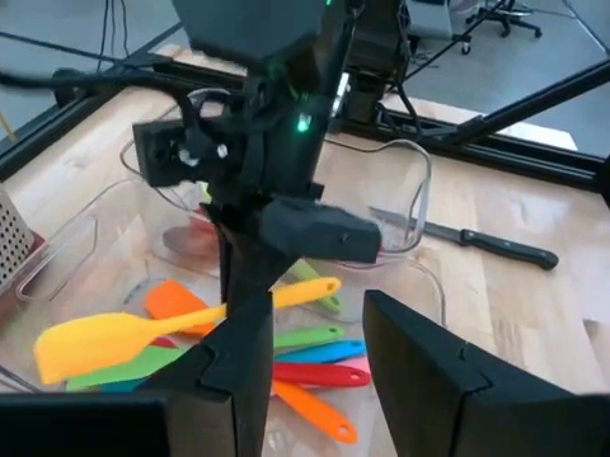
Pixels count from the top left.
The yellow spatula located at (109, 337) lies ahead of the gripper tips, along the gripper axis, by 10.7 cm.
The side-to-side move that centers the gripper on the yellow spatula located at (109, 337) is 10.8 cm left.
In the wrist camera frame, the gripper points at the yellow spatula located at (109, 337) by going down.
